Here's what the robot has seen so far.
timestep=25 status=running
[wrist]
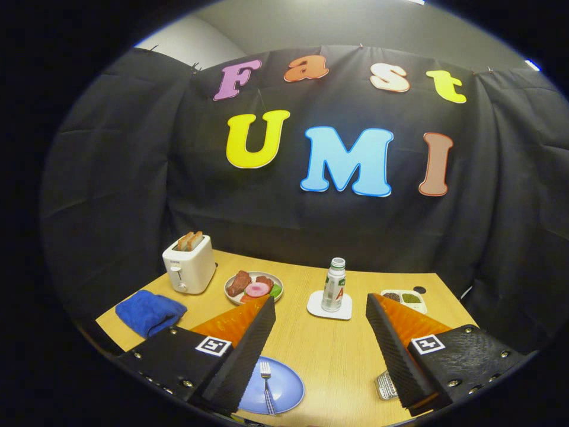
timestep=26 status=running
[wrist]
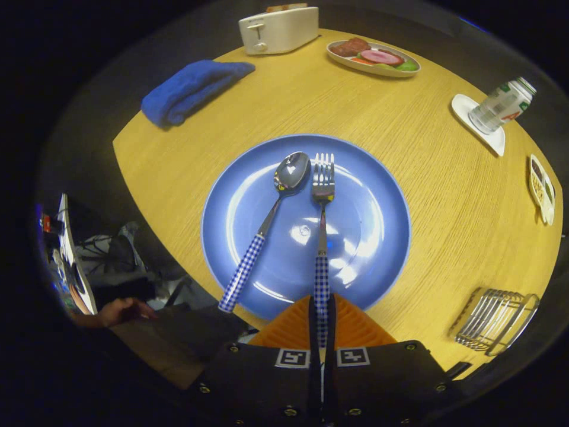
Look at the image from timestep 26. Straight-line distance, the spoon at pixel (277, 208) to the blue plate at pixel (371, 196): 99 millimetres.
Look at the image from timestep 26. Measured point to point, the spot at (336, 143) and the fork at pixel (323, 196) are 70 millimetres apart.
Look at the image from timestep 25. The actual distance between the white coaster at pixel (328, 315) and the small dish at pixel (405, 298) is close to 279 millimetres.
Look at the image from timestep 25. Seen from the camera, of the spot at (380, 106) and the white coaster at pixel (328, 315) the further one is the spot at (380, 106).
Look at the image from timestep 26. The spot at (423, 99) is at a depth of 219 millimetres.
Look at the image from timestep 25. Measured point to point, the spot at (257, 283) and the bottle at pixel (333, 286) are 283 millimetres apart.
